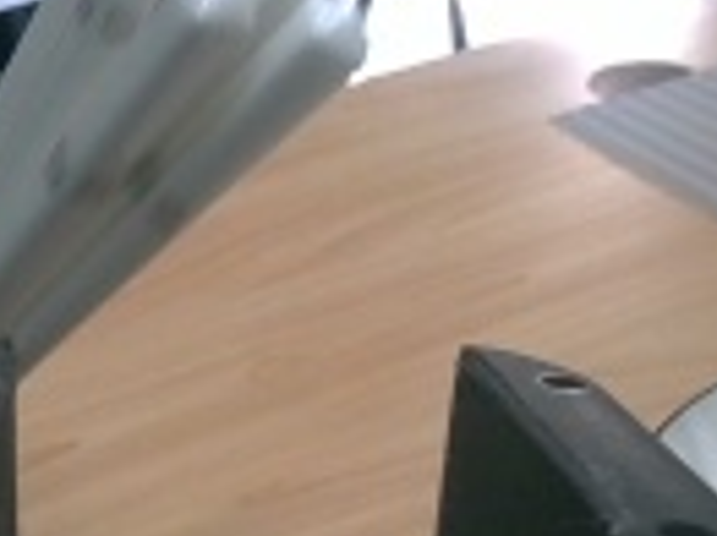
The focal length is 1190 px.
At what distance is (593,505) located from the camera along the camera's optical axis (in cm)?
8.2

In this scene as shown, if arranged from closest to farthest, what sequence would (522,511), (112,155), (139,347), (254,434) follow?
(522,511)
(112,155)
(254,434)
(139,347)

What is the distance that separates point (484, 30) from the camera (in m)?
2.26

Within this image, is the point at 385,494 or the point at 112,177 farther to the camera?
the point at 385,494

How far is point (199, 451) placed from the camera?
37.5 cm

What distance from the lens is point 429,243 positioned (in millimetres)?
478

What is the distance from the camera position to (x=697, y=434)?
0.32 meters

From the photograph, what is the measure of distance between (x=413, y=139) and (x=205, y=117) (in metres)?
0.43

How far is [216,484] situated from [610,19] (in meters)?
0.39

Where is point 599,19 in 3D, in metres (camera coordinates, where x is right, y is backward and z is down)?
(0.117, -0.657, -0.124)

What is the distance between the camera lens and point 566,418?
0.310ft

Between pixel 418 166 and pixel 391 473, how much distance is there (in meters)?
0.20

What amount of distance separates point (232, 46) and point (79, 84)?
29mm

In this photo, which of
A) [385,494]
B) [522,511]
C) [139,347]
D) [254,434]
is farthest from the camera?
[139,347]

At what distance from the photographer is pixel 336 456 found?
1.219 feet

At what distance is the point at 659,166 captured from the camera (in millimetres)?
521

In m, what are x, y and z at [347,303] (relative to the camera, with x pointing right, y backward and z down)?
(-0.006, -0.445, 0.014)

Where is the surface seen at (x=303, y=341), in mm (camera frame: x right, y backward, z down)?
(-20, -424, 26)

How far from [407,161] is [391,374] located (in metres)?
0.15

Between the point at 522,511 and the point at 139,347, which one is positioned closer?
the point at 522,511

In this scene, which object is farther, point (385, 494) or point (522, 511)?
point (385, 494)

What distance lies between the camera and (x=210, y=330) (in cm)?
43.2

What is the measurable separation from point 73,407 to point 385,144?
21.4cm
